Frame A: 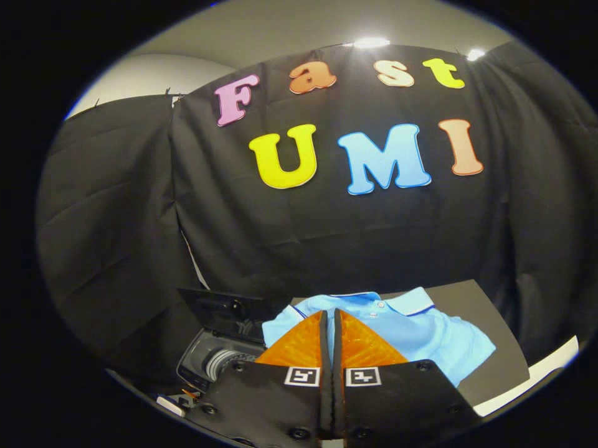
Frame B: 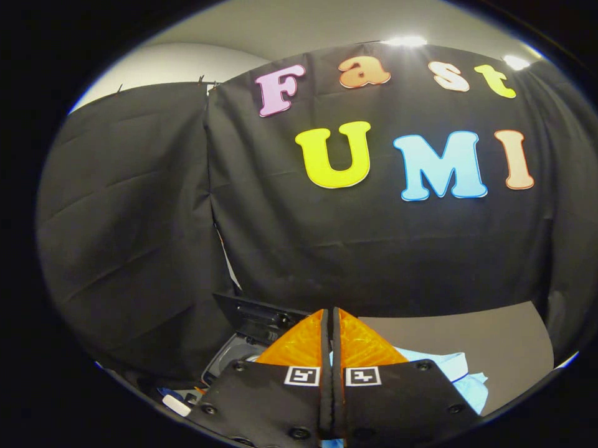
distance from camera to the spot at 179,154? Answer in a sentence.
The spot at 179,154 lies at roughly 78.3 centimetres from the camera.
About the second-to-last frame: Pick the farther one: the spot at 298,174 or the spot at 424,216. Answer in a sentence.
Of the spot at 298,174 and the spot at 424,216, the more distant from the viewpoint is the spot at 298,174.
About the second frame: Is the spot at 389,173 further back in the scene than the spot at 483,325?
yes
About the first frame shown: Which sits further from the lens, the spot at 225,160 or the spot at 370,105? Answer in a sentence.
Seen from the camera, of the spot at 370,105 and the spot at 225,160 the further one is the spot at 225,160.
